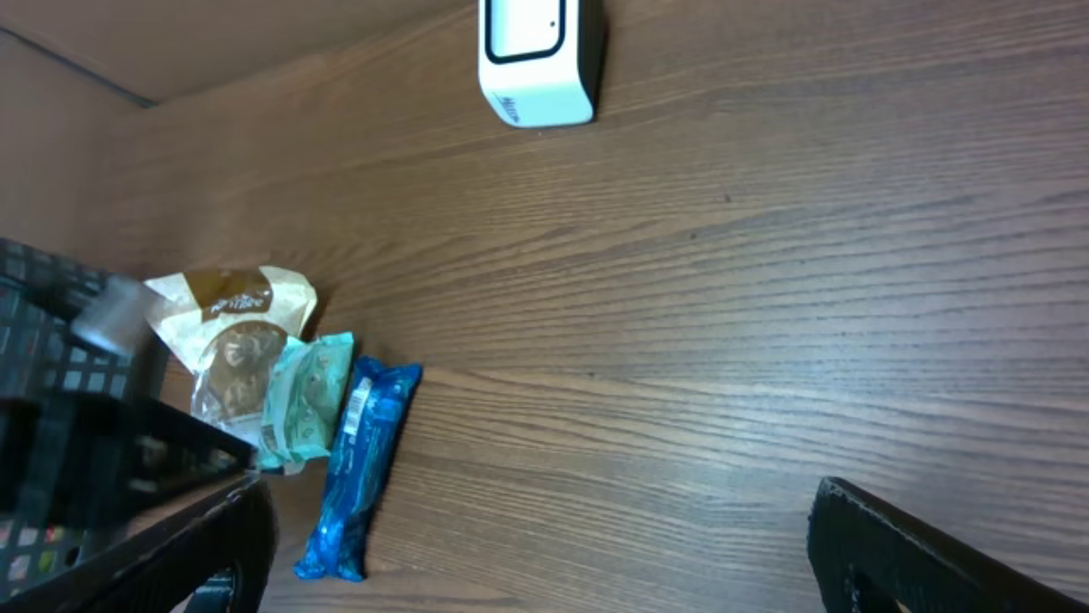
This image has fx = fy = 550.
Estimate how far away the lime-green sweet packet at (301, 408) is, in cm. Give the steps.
Actual size ~ 12.2 cm
Opposite edges: (287, 471), (317, 338)
Size in the image = sqrt((317 - 287)**2 + (471 - 338)**2) = 136 px
Distance = focal length * actual size / size in the image = 550 * 12.2 / 136 = 49.3 cm
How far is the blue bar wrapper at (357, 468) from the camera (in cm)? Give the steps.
Actual size ~ 17.4 cm
Opposite edges: (328, 575), (386, 369)
Size in the image = sqrt((386 - 328)**2 + (575 - 369)**2) = 214 px
Distance = focal length * actual size / size in the image = 550 * 17.4 / 214 = 44.7 cm
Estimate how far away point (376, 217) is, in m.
0.553
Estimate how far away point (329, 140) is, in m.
0.615
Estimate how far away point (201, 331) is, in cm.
51.2
